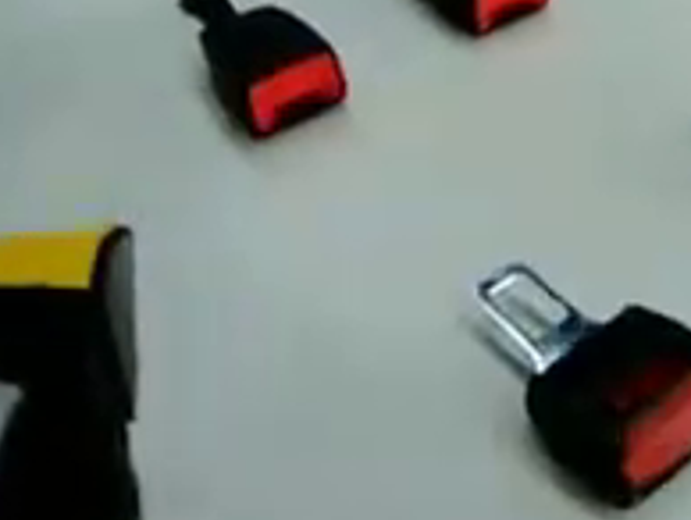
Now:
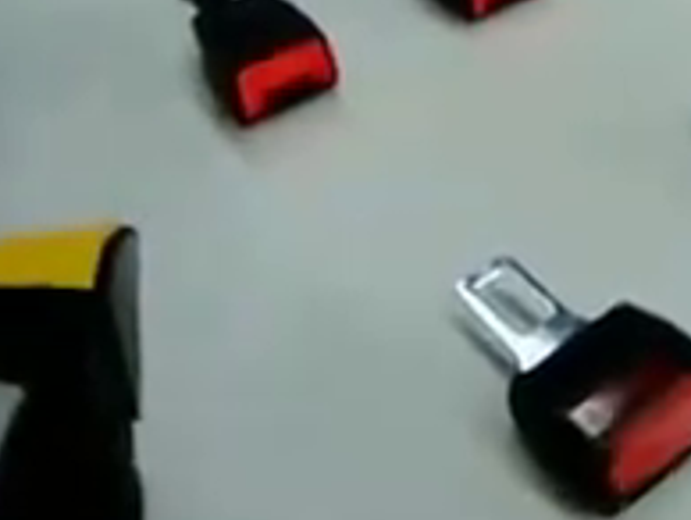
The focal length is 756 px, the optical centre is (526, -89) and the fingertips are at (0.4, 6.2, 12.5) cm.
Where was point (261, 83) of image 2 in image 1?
[273, 98]
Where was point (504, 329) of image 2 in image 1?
[518, 334]
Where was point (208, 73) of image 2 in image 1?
[217, 87]
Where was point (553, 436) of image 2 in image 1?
[568, 434]
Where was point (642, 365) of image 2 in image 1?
[653, 364]
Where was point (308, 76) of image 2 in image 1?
[318, 91]
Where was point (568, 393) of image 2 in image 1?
[581, 393]
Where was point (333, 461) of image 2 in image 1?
[352, 464]
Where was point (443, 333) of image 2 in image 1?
[458, 338]
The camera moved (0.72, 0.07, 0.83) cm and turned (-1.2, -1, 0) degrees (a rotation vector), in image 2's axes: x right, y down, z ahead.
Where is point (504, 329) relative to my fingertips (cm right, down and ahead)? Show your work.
Same point in image 1: (518, 334)
Lens distortion: large, but it mostly cancels out here
Without the rotation = (518, 334) rotated by (1.2, 1, 0) degrees = (531, 313)
Parallax in x = 531 - 504 = 27 px
Pixels from centre = 531 - 526 = 5 px
Depth = (focal length * move right - pixels from centre * move ahead) / parallax = (756 * 0.72 - 5 * 0.83) / 27 = (544.32 - 4.15) / 27 = 540.17 / 27 = 20.0 cm
Right of the camera: about -0.7 cm
Down from the camera: about 12.4 cm
From the fingertips = (right, down, depth) - fingertips = (-0.7, 12.4, 20.0) - (0.4, 6.2, 12.5) = (-1.1, 6.2, 7.5) cm
Would closing now pinch that exact spot? no
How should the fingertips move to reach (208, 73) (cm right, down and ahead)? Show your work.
Same point in image 1: (217, 87)
Lens distortion: large, but it mostly cancels out here
Without the rotation = (217, 87) rotated by (1.2, 1, 0) degrees = (234, 69)
Parallax in x = 234 - 208 = 26 px
Pixels from centre = 234 - 526 = -292 px
Depth = (focal length * move right - pixels from centre * move ahead) / parallax = (756 * 0.72 - (-292) * 0.83) / 26 = (544.32 - (-242.36)) / 26 = 786.68 / 26 = 30.3 cm
Right of the camera: about -13.8 cm
Down from the camera: about 7.0 cm
From the fingertips = (right, down, depth) - fingertips = (-13.8, 7.0, 30.3) - (0.4, 6.2, 12.5) = (-14.2, 0.8, 17.8) cm
Would closing now pinch that exact spot? no
